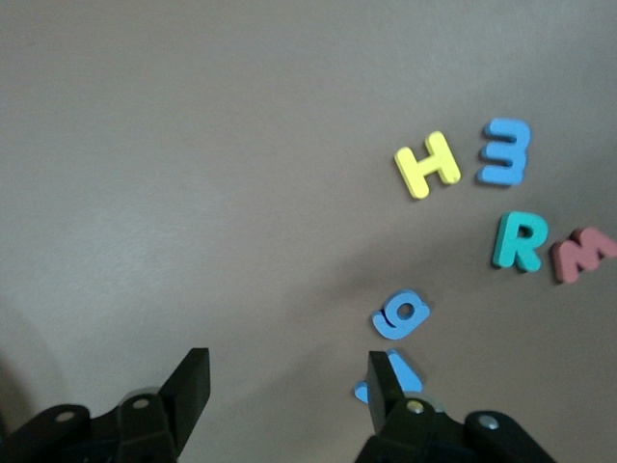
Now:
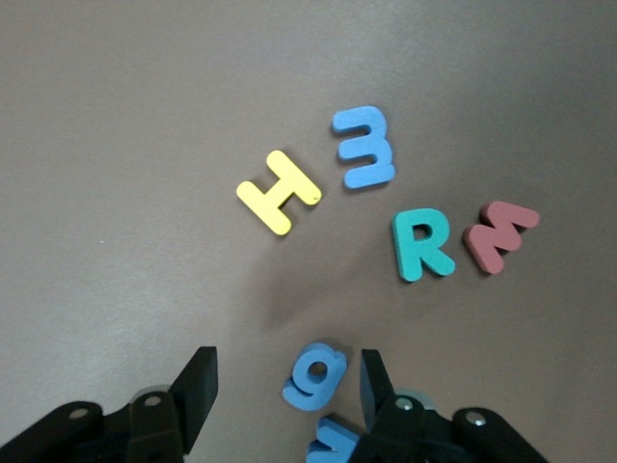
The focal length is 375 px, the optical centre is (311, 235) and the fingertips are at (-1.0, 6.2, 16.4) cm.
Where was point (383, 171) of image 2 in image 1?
[512, 175]
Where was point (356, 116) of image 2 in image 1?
[508, 125]
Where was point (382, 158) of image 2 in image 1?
[516, 166]
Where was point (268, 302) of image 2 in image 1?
[385, 246]
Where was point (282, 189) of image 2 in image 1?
[433, 163]
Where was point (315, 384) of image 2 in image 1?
[401, 319]
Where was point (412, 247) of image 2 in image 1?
[512, 241]
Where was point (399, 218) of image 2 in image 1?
[511, 215]
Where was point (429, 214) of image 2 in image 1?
[536, 220]
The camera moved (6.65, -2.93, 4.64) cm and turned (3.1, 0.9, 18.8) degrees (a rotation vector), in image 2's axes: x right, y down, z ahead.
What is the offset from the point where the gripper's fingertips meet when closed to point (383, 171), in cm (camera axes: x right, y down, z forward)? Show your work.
Match in image 1: (512, 175)
Lens distortion: small
Without the rotation = (512, 175) rotated by (-3.1, -0.9, -18.8) degrees = (476, 136)
Shift in x = 476 - 383 = 93 px
Pixels from centre = 476 - 311 = 165 px
Depth = (focal length · move right - pixels from centre · move ahead) / shift = (375 · 6.65 - 165 · 4.64) / 93 = (2493.75 - 765.6) / 93 = 1728.15 / 93 = 18.6 cm
Right of the camera = (x - centre x) · depth / focal length = (383 - 311) · 18.6 / 375 = 3.6 cm
Down from the camera = (y - centre y) · depth / focal length = (171 - 235) · 18.6 / 375 = -3.2 cm
From the fingertips = (right, down, depth) - fingertips = (3.6, -3.2, 18.6) - (-1.0, 6.2, 16.4) = (4.6, -9.4, 2.2) cm
Between the fingers? no
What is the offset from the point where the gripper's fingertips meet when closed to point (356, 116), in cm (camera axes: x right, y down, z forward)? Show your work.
Match in image 1: (508, 125)
Lens distortion: small
Without the rotation = (508, 125) rotated by (-3.1, -0.9, -18.8) degrees = (456, 92)
Shift in x = 456 - 356 = 100 px
Pixels from centre = 456 - 311 = 145 px
Depth = (focal length · move right - pixels from centre · move ahead) / shift = (375 · 6.65 - 145 · 4.64) / 100 = (2493.75 - 672.8) / 100 = 1820.95 / 100 = 18.2 cm
Right of the camera = (x - centre x) · depth / focal length = (356 - 311) · 18.2 / 375 = 2.2 cm
Down from the camera = (y - centre y) · depth / focal length = (116 - 235) · 18.2 / 375 = -5.8 cm
From the fingertips = (right, down, depth) - fingertips = (2.2, -5.8, 18.2) - (-1.0, 6.2, 16.4) = (3.2, -12.0, 1.8) cm
Between the fingers? no
